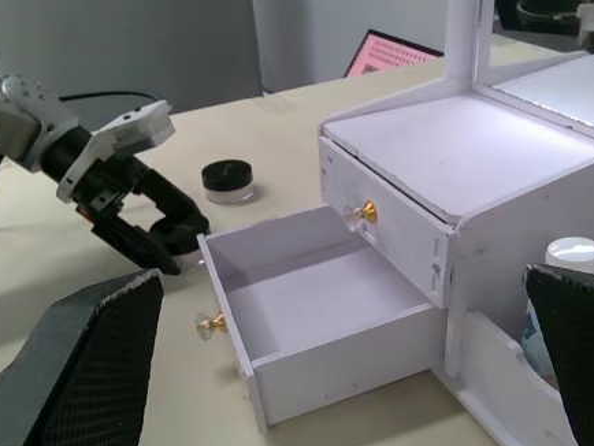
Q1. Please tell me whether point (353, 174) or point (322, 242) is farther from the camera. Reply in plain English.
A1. Point (322, 242), by depth.

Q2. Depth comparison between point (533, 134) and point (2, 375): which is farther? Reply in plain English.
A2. The more distant is point (533, 134).

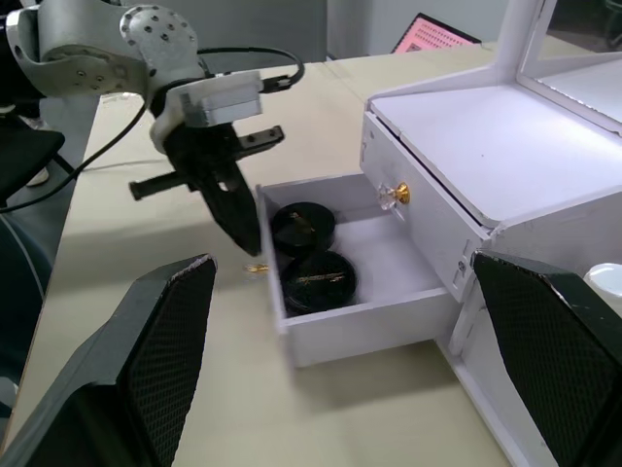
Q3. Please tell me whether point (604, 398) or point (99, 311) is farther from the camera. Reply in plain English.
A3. Point (99, 311), by depth.

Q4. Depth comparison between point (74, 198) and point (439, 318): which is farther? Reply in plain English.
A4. The more distant is point (74, 198).

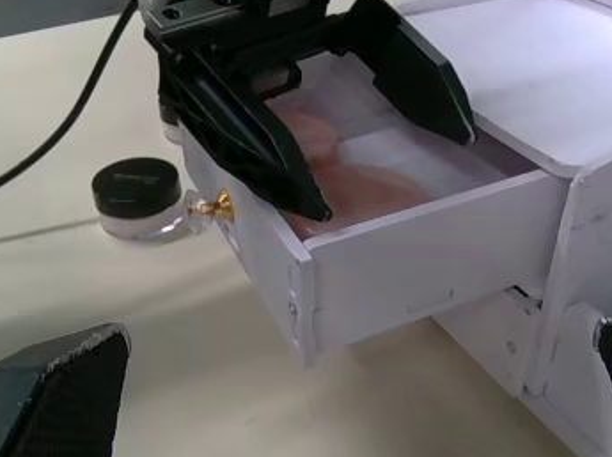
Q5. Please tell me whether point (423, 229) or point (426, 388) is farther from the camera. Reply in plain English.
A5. Point (426, 388), by depth.

